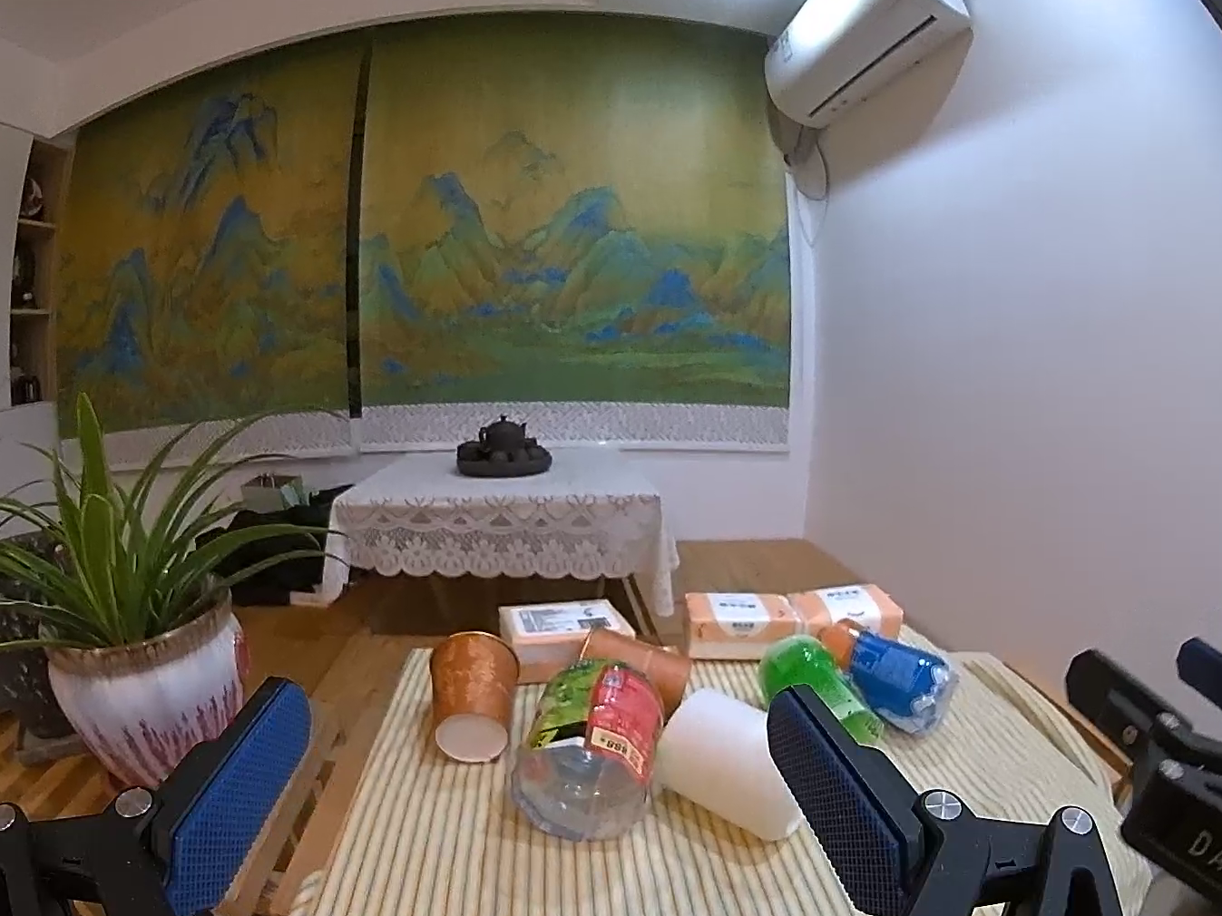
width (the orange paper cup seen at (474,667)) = 0.059 m
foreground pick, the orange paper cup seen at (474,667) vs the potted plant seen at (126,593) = the potted plant
